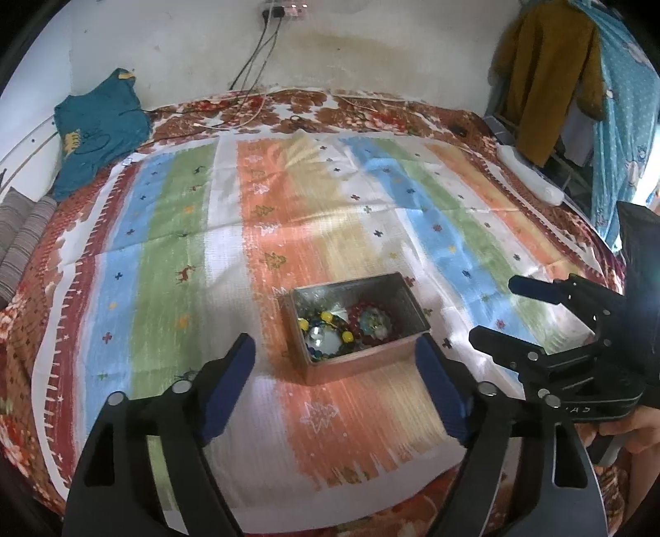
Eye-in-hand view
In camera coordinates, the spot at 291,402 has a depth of 9.6 inches.
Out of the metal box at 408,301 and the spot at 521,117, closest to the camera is the metal box at 408,301.
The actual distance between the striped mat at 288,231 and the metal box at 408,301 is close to 8.9 inches.
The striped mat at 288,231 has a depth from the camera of 16.2 inches.
